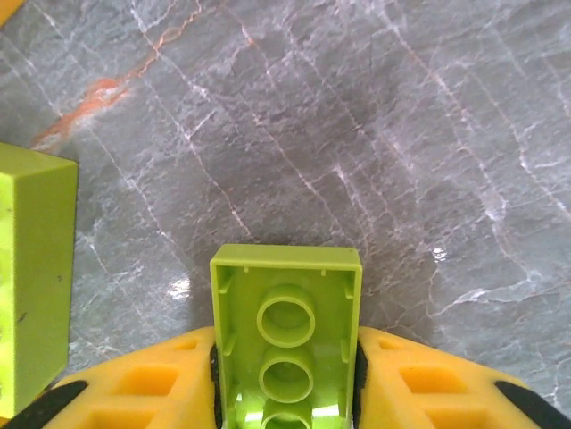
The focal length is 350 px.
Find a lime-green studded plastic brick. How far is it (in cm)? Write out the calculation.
Pixel: (286, 299)
Edge pixels: (217, 336), (356, 336)
Span in the image = 356 - 217 = 139 px
Actual span ≈ 3.2 cm
Depth = focal length * actual span / span in the image = 350 * 3.2 / 139 = 8.1 cm
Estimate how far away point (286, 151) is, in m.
0.08
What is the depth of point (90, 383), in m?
0.06
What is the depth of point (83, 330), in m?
0.10
